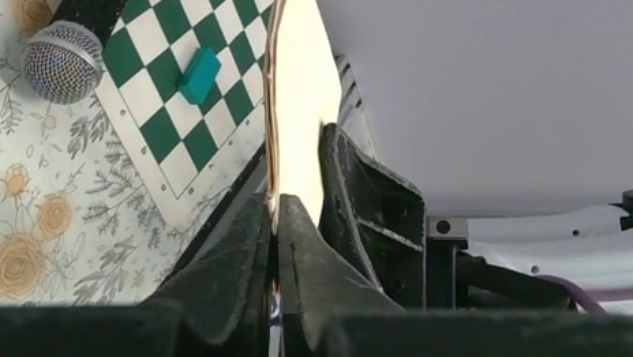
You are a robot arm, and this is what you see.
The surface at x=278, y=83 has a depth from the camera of 0.154 m.
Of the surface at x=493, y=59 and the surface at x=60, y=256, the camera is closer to the surface at x=60, y=256.
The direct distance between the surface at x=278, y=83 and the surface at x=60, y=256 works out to 0.309 m.
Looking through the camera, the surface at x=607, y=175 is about 0.807 m away.
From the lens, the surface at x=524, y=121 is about 0.792 m away.
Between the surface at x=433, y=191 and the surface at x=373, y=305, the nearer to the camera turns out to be the surface at x=373, y=305.
